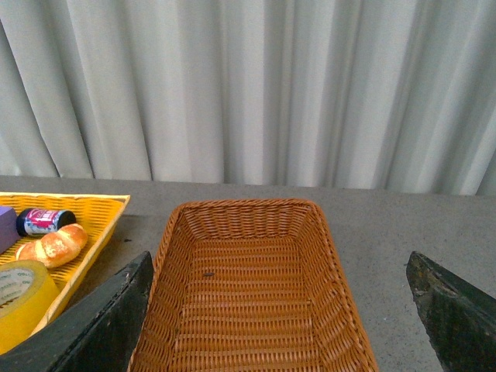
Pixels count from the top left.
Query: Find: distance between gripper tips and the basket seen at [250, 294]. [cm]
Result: 33.9 centimeters.
